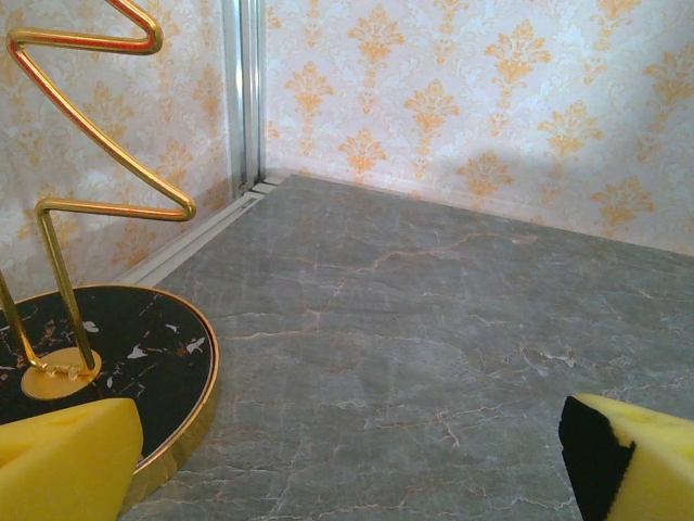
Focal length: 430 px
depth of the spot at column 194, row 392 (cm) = 21.5
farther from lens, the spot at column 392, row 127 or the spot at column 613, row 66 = spot at column 392, row 127
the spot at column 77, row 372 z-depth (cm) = 21.7
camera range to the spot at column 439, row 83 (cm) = 44.6
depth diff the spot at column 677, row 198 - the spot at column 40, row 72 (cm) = 27.4
